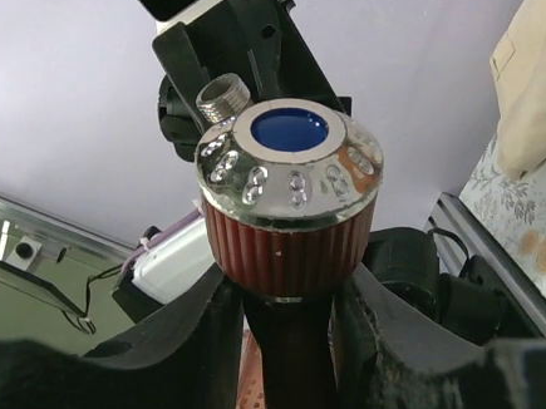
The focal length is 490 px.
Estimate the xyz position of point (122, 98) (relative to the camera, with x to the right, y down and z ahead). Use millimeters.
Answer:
(-224, -158, 739)

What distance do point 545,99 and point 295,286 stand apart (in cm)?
46.4

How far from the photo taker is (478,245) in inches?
22.41

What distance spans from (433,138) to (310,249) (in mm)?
682

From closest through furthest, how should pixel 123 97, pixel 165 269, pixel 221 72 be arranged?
pixel 221 72 → pixel 165 269 → pixel 123 97

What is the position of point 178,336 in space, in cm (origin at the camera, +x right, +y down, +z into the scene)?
(-1.5, 2.2, 8.2)

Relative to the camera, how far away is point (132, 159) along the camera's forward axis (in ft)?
2.53

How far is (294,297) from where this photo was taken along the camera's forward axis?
0.331 feet

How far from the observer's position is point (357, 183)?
0.292 feet

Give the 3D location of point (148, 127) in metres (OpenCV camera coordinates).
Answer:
(-0.187, -0.117, 0.748)

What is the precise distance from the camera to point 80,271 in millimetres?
834

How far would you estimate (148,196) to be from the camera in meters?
0.79

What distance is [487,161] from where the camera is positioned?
2.088 feet

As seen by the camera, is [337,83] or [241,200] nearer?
[241,200]

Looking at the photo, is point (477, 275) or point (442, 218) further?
point (442, 218)

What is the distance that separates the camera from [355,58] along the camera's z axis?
69.1 centimetres

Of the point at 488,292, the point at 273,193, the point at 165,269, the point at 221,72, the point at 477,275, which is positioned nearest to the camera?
the point at 273,193

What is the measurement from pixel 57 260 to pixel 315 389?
78.7 cm

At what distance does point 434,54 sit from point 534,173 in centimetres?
25.0

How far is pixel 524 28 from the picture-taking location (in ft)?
1.84

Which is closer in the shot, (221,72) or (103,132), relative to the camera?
(221,72)

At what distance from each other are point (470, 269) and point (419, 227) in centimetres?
22.4

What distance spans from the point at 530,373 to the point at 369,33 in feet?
2.31
